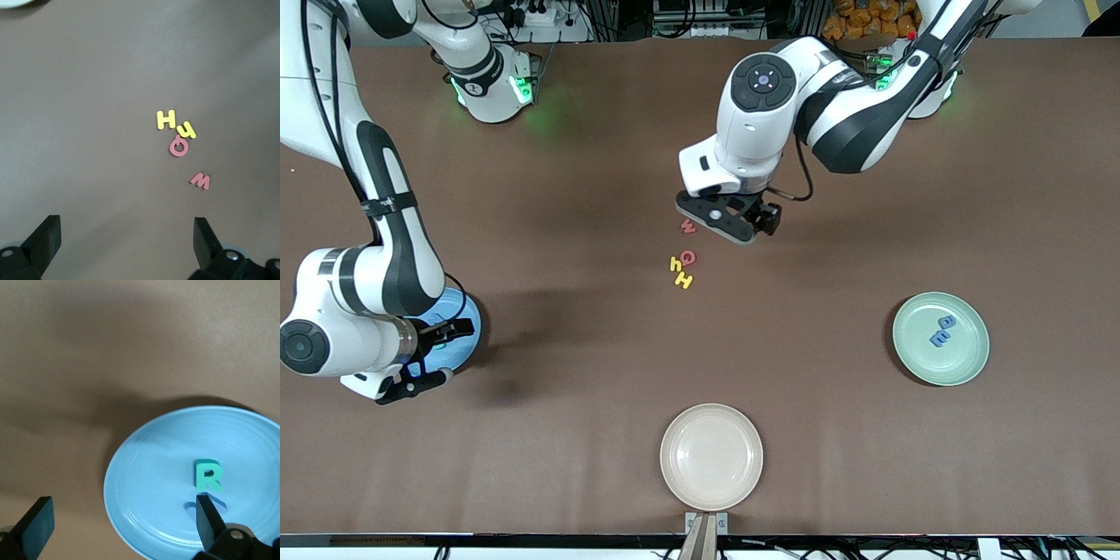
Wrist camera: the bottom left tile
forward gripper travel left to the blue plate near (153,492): 0.089 metres
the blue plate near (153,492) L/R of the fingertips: right
